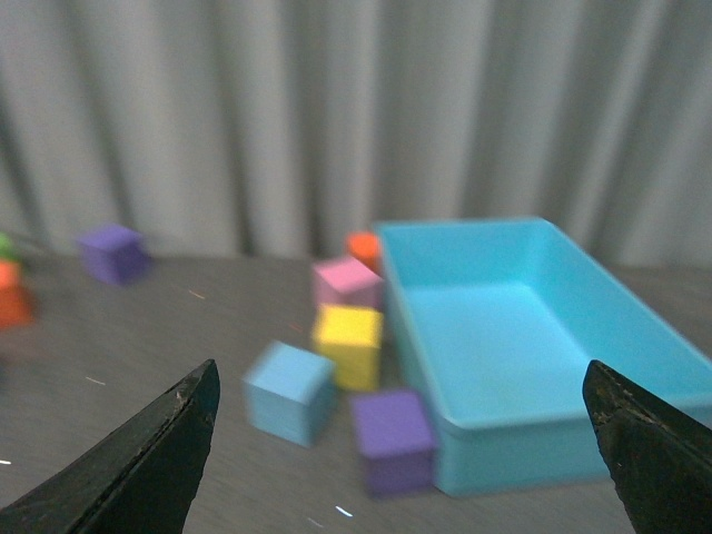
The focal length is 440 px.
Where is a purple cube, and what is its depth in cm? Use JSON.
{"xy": [394, 433], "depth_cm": 34.8}
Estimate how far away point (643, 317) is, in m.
0.427
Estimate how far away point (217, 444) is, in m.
0.409
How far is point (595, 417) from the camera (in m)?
0.095
